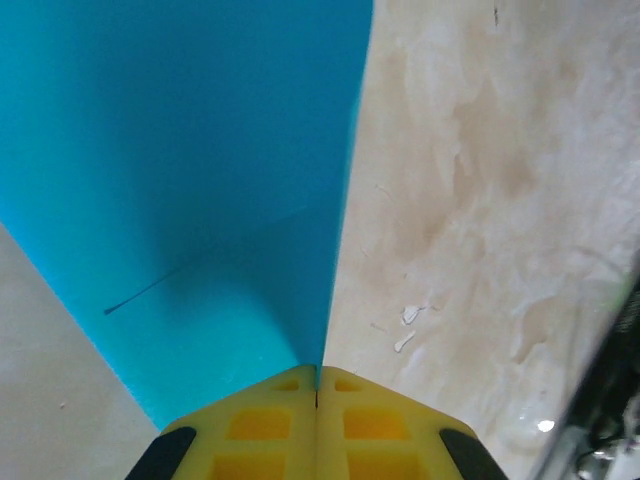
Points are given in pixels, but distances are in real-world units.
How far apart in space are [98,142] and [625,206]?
0.312m

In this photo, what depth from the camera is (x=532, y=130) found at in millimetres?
179

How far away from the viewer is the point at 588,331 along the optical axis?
24.3 centimetres

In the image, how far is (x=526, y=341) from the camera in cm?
19.5

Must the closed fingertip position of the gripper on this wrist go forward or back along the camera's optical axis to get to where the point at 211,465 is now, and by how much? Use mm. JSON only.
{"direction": "back", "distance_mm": 37}

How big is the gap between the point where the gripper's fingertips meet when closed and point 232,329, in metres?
0.025

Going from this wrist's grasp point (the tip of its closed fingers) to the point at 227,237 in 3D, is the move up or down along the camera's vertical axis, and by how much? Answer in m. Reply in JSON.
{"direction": "up", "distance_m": 0.036}

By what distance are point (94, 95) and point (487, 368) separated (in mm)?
177

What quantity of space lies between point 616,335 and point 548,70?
195 millimetres

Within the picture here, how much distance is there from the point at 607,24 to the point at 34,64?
0.275 metres

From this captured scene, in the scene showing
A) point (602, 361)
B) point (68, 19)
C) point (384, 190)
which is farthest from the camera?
point (602, 361)

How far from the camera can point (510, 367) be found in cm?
18.7

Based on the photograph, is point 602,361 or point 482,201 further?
point 602,361

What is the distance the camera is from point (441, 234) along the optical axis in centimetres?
14.6

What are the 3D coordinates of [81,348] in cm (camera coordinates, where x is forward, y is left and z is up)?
(8.0, 4.7, -2.1)

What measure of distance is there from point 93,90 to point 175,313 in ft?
0.160

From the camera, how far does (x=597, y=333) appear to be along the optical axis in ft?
0.828

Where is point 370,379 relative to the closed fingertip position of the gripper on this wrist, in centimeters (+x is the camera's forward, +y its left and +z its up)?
(3.7, -1.8, -1.1)

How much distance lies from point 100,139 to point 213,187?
25mm

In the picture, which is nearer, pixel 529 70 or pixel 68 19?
pixel 68 19

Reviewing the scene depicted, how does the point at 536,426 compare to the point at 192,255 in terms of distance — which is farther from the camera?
the point at 536,426

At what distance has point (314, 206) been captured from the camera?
0.362ft

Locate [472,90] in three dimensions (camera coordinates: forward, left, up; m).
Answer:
(0.149, -0.061, 0.058)

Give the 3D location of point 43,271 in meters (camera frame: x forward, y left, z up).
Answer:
(0.074, 0.052, -0.005)

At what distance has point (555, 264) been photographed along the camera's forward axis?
20.6cm

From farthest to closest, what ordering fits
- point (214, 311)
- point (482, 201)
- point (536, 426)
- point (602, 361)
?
point (602, 361), point (536, 426), point (482, 201), point (214, 311)

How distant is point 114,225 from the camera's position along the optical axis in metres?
0.080
